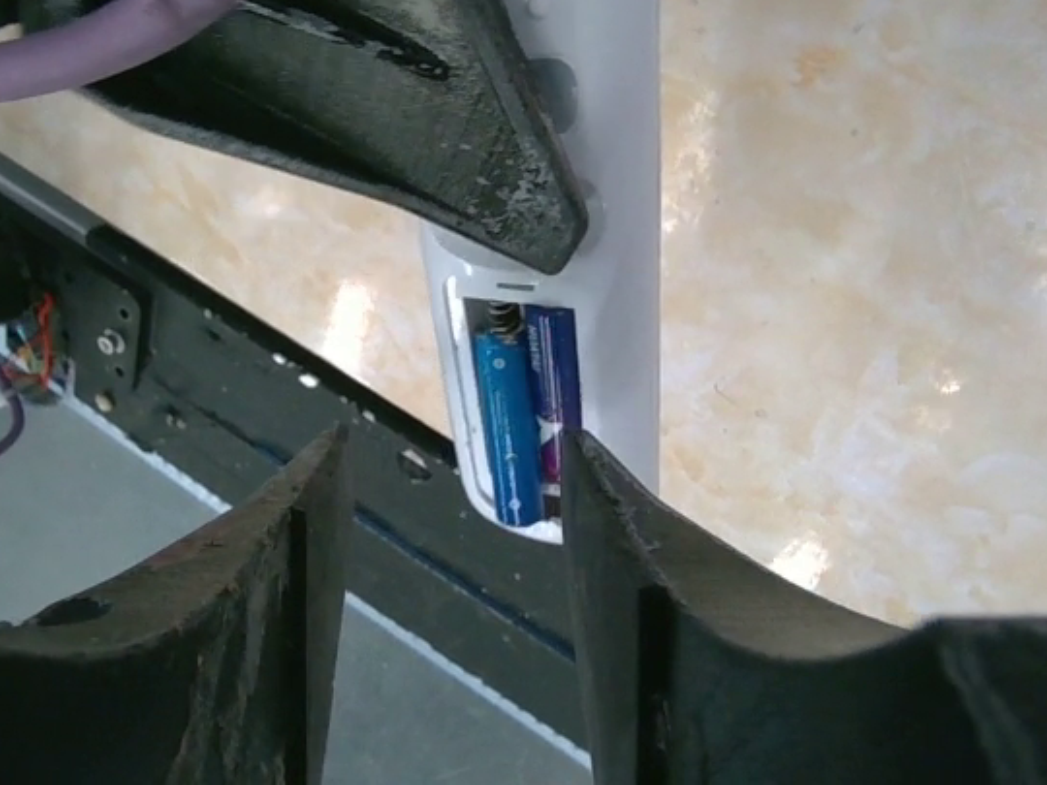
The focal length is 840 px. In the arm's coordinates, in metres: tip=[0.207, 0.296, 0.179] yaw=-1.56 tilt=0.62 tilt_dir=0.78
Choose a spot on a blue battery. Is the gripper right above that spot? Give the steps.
Blue battery: at (499, 349)
Where the gripper would land: (497, 398)
Offset right in the image ≈ 0.001 m
Offset up in the image ≈ 0.011 m
Image right, in the arm's axes = (cos(yaw), sin(yaw)) = (cos(-1.56), sin(-1.56)) = (0.011, -1.000)
Image up, in the arm's axes = (-sin(yaw), cos(yaw)) = (1.000, 0.011)
Move = offset right × image right + offset up × image up = 0.001 × (0.011, -1.000) + 0.011 × (1.000, 0.011) = (0.011, -0.001) m
Target = tip + move = (0.207, 0.296) + (0.011, -0.001) = (0.218, 0.295) m
Length of the move = √(0.011² + (-0.001)²) = 0.011 m
Lined up (within 0.02 m)? 0.011 < 0.02, so yes
